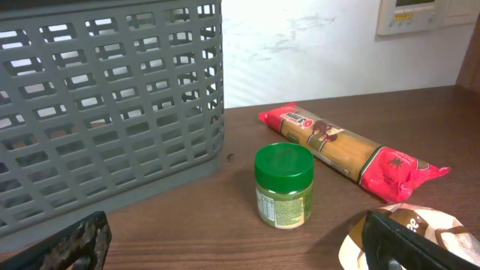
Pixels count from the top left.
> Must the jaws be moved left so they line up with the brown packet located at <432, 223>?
No.
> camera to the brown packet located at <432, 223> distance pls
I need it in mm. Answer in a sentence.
Along the camera's viewing axis, the brown packet located at <432, 223> is 237 mm out.
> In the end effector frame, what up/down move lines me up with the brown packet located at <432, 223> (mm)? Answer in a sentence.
In the tool frame, the up-or-down offset from the tool line to the brown packet located at <432, 223> is 107 mm down.
